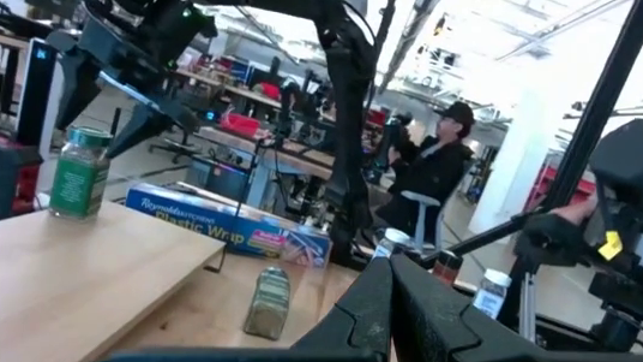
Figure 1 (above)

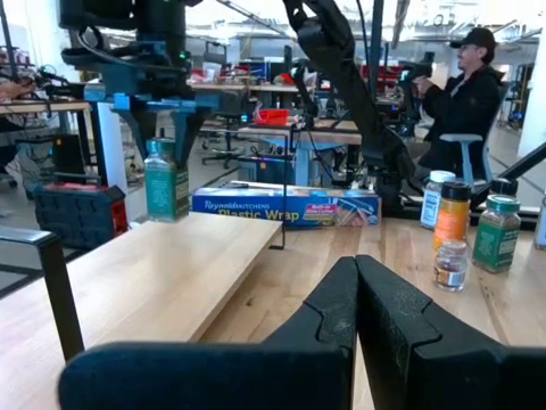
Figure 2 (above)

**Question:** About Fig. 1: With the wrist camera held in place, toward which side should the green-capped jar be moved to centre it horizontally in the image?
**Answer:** right

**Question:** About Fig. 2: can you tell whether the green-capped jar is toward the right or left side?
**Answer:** right

